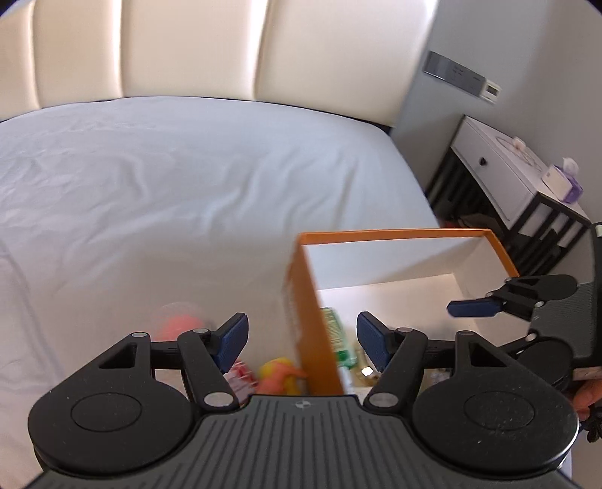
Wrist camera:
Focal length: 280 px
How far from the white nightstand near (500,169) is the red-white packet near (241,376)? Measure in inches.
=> ~33.3 inches
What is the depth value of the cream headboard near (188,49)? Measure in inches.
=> ~24.7 inches
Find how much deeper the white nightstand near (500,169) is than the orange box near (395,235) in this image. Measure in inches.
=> ~13.6 inches
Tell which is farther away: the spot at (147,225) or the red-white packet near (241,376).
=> The spot at (147,225)
